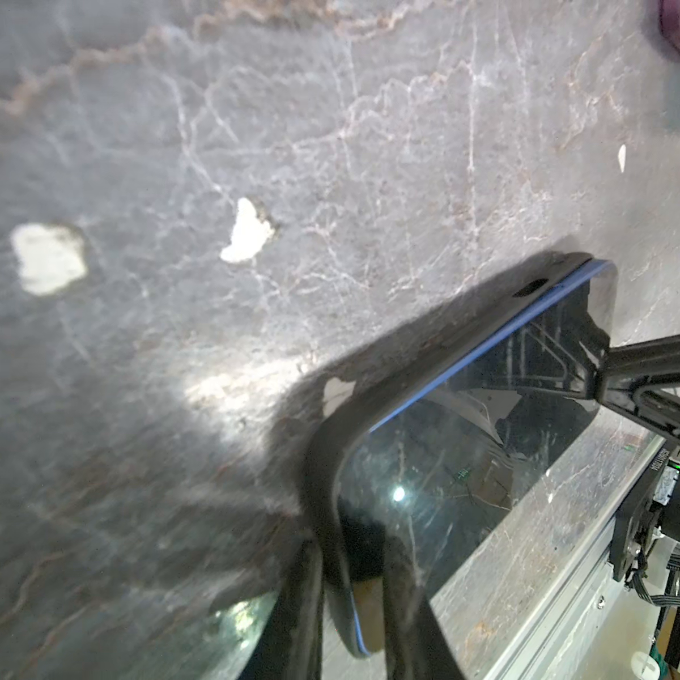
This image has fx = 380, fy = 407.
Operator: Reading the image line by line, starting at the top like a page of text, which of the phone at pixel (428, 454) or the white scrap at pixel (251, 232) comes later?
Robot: the phone
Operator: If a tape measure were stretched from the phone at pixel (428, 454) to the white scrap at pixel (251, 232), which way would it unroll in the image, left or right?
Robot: left
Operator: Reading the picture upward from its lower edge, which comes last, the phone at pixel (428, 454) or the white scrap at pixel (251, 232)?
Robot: the white scrap
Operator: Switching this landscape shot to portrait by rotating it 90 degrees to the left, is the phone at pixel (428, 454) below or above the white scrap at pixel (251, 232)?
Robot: above
